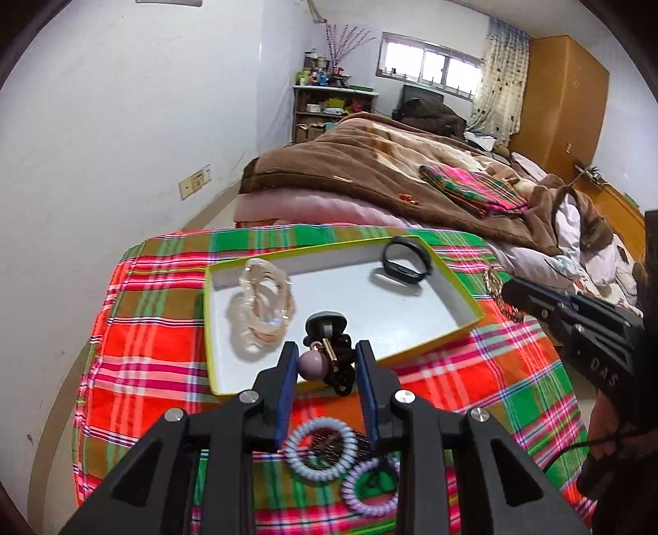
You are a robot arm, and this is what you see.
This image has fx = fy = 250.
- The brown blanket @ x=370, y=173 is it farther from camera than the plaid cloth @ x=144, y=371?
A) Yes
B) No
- A)
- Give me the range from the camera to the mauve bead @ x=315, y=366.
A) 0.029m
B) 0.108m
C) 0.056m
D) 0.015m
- B)
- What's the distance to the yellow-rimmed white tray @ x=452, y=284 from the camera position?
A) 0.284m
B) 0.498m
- A)
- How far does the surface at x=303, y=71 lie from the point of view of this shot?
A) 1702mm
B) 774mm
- A)
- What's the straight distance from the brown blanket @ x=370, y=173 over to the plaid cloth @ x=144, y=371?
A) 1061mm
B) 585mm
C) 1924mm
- B)
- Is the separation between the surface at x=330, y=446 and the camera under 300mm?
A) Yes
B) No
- A)
